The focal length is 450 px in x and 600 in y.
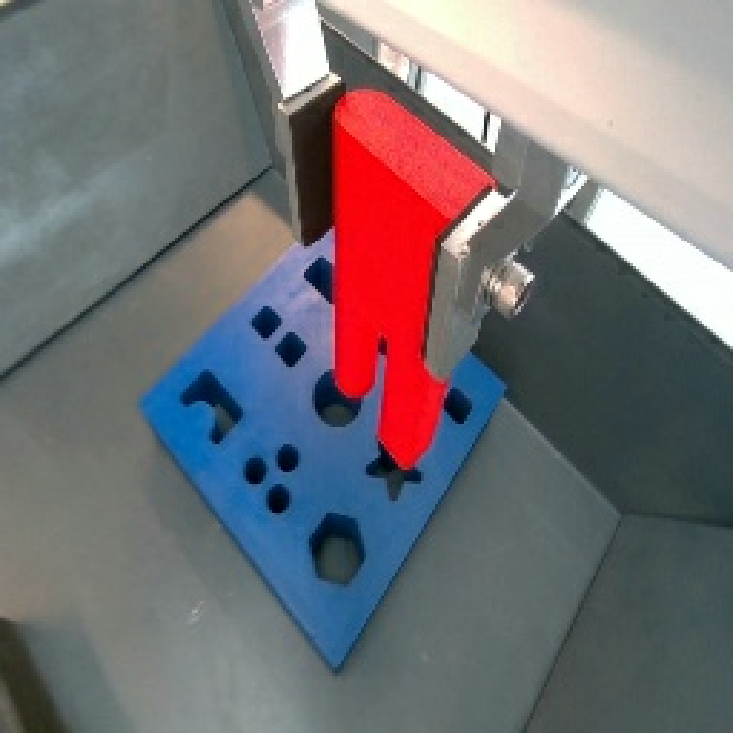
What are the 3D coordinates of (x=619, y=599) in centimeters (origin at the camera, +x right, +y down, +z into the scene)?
(21.4, 14.3, 36.1)

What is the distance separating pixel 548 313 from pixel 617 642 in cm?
20.6

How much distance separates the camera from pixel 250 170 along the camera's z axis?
0.550 m

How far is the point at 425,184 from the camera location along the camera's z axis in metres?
0.116

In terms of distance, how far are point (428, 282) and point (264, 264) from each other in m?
0.405

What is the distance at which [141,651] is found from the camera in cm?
34.6

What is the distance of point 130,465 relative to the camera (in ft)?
1.327

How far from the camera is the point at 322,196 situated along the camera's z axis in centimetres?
14.9

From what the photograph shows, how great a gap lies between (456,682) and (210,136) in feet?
1.627

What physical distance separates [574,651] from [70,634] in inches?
15.74

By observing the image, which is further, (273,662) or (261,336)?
(261,336)

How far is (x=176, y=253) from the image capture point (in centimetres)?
50.3

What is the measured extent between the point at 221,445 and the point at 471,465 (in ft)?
0.749

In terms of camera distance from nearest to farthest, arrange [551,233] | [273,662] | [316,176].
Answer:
1. [316,176]
2. [273,662]
3. [551,233]

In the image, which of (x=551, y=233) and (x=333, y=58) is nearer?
(x=551, y=233)

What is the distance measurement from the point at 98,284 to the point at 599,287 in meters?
0.481

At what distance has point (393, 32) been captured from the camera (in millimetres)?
87

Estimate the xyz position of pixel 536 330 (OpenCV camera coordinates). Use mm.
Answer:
(165, -25, 411)

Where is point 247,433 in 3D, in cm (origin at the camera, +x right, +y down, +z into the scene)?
(-9.1, 4.2, 37.0)

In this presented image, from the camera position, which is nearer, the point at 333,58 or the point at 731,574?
the point at 731,574

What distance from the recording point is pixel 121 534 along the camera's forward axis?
380 millimetres

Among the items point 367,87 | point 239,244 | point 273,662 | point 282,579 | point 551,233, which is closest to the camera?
point 282,579

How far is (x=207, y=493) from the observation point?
34.8cm
